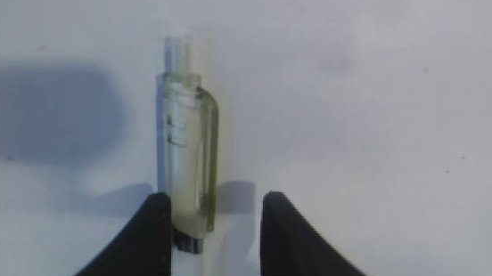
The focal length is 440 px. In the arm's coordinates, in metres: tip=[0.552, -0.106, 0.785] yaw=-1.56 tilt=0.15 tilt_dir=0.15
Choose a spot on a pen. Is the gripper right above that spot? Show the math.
Pen: at (186, 159)
Spot straight below the gripper: (216, 211)
Gap right in the picture: about -0.008 m
Gap up in the picture: about 0.018 m
Picture right, in the arm's axes = (cos(yaw), sin(yaw)) = (cos(-1.56), sin(-1.56)) = (0.011, -1.000)
Picture up, in the arm's axes = (-sin(yaw), cos(yaw)) = (1.000, 0.011)
Move = gap right * picture right + gap up * picture up = -0.008 * (0.011, -1.000) + 0.018 * (1.000, 0.011) = (0.018, 0.008) m
Goal = tip + move = (0.552, -0.106) + (0.018, 0.008) = (0.570, -0.098) m
Length of the move = sqrt(0.018^2 + 0.008^2) = 0.01970 m
Lined up (within 0.02 m)? 0.01970 < 0.02, so yes
